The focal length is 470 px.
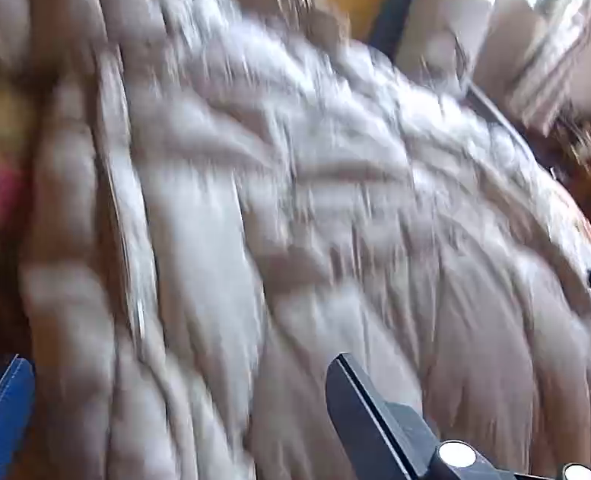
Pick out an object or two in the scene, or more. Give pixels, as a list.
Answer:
- jacket [257,189]

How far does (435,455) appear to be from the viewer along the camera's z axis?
77mm

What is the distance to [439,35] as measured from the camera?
1.214 metres

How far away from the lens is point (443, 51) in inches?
48.61

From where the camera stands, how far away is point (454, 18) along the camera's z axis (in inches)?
47.19

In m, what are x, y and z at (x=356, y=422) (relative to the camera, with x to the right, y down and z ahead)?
(0.015, 0.039, 0.097)

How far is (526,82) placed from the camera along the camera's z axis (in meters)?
1.731

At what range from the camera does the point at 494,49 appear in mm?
1748

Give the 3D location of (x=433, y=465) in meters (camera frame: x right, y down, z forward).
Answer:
(0.027, 0.039, 0.075)

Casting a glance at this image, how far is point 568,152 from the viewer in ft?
6.110

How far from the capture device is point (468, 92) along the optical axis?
139.6cm
